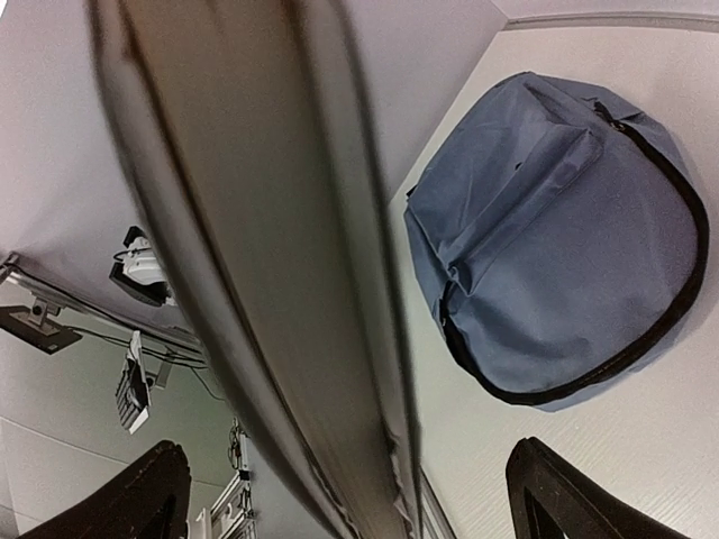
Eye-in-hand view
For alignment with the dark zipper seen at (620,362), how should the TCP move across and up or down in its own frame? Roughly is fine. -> right by 20 centimeters, then down by 8 centimeters
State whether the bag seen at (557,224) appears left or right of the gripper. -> right
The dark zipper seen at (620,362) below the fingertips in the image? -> no
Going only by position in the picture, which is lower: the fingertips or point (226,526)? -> point (226,526)
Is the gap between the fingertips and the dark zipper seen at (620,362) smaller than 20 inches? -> yes
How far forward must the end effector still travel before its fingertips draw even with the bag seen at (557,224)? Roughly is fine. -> 26 centimeters
